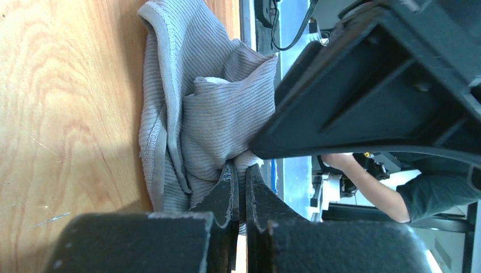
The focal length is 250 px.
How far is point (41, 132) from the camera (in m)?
0.076
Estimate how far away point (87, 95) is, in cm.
9.0
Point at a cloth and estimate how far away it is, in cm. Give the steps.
Pixel: (209, 77)
Opposite edges: (143, 106), (274, 105)
Size in pixels = √((274 − 143)² + (106 − 105)²) = 131 px
Physical size ≈ 6.2 cm
Distance = focal length × physical size ÷ size in pixels = 250 × 6.2 ÷ 131 = 11.8 cm
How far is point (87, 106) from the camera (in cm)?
9.0
